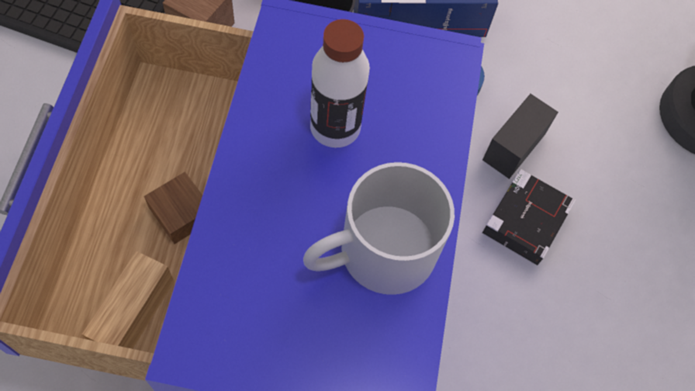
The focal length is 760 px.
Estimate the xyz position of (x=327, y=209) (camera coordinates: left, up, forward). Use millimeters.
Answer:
(17, -12, 637)

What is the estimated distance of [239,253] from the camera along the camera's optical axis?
2.019ft

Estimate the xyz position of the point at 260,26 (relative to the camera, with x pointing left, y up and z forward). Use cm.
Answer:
(8.2, 15.9, 71.5)

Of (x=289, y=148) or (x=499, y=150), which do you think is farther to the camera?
(x=499, y=150)

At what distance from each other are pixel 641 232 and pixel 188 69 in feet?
1.867

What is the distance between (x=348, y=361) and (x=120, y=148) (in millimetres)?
353

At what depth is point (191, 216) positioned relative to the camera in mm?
723

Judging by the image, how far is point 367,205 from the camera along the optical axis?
623mm

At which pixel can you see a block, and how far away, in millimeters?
(520, 136), 908 millimeters

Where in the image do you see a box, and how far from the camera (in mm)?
(529, 217), 894 mm

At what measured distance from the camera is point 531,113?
3.027 feet

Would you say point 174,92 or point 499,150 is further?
point 499,150

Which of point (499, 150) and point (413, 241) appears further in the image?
point (499, 150)

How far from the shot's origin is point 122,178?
0.765 m

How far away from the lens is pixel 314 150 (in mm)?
661

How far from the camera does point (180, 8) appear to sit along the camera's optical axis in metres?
0.950

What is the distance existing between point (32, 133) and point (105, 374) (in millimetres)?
269

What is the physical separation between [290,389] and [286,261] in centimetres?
10.3

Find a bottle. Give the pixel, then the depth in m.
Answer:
[339,84], 0.579 m

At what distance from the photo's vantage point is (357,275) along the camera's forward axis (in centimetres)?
60.2
